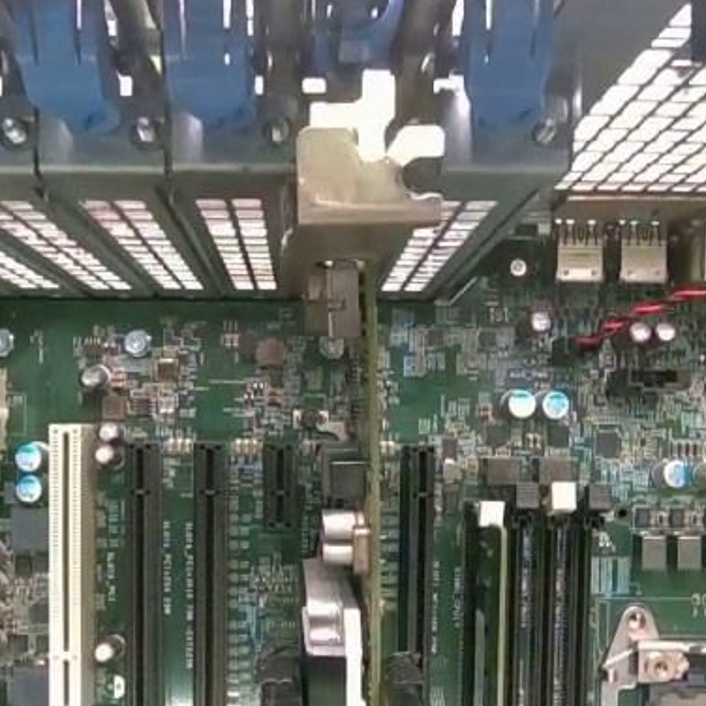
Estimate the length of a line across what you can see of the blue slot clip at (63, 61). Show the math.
Physical span ~ 1.2 cm
Edges: (22, 67), (109, 56)
Span in the image = sqrt((109 - 22)**2 + (67 - 56)**2) = 88 px
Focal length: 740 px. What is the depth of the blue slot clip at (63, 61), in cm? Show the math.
Distance from the camera = focal length * physical span / span in the image = 740 * 1.2 / 88 = 10.1 cm
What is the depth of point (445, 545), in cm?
22.3
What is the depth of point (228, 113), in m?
0.105
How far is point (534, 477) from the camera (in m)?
0.221
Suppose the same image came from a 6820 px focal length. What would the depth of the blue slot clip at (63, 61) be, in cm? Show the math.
Distance from the camera = focal length * physical span / span in the image = 6820 * 1.2 / 88 = 93.0 cm
